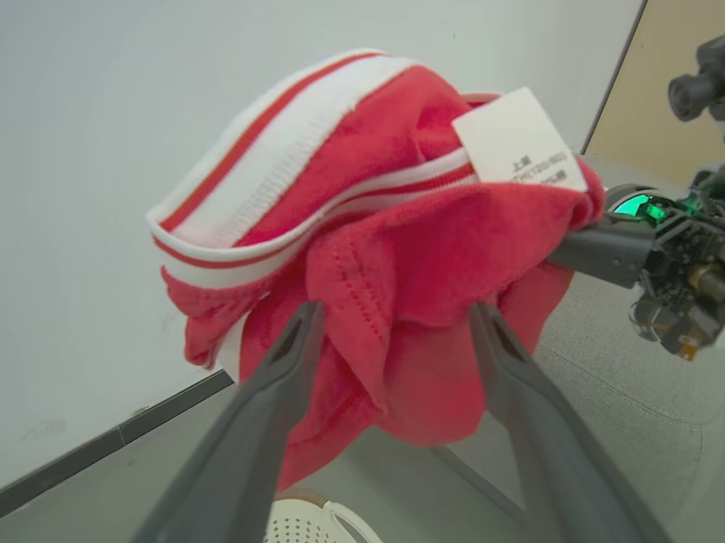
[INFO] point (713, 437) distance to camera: 31 centimeters
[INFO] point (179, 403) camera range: 62 centimeters
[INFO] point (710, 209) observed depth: 13 centimeters
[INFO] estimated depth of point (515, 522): 52 centimeters
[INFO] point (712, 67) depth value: 11 centimeters
